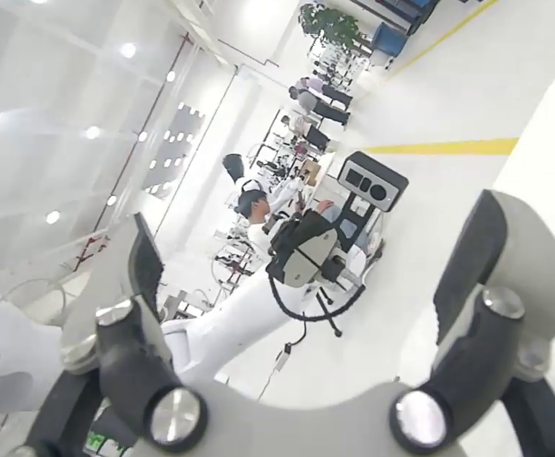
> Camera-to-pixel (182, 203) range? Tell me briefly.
The depth is 7.61 metres.
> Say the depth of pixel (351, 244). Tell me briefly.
Maybe 0.40 metres.
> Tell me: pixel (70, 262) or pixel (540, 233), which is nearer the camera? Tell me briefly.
Should be pixel (540, 233).
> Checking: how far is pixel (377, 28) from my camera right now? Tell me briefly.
The depth is 4.99 metres.
